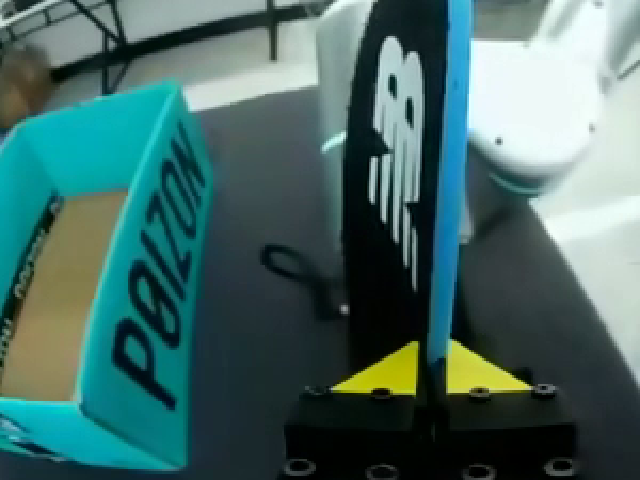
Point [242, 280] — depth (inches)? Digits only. 19.7
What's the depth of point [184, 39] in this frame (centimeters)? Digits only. 284.6
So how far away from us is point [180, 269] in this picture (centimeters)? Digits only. 46.6
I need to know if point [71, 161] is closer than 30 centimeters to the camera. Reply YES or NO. NO
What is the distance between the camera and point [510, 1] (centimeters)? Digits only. 266.1
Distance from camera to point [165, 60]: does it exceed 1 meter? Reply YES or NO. YES
